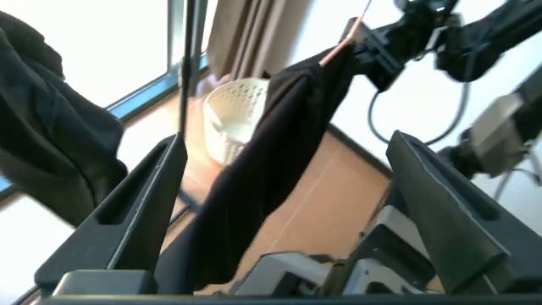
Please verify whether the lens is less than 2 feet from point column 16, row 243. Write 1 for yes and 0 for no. 0
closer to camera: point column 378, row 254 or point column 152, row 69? Point column 378, row 254, it seems.
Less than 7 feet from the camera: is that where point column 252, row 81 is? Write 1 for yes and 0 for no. 1
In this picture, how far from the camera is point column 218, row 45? It's about 4.9 feet away.
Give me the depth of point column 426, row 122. The depth is 4.4 feet.
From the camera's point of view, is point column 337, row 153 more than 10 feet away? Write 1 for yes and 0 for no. 0
